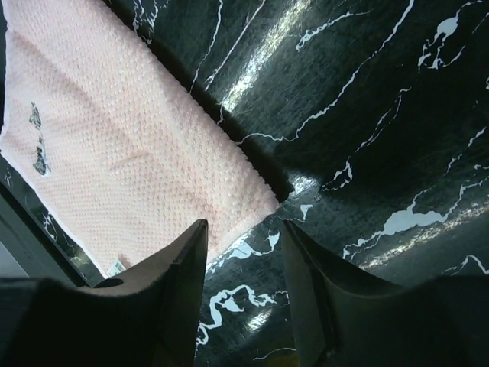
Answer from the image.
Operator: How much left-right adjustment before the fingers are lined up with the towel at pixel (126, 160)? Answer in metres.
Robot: 0.090 metres left
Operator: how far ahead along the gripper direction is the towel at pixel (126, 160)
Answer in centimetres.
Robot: 8.0 centimetres
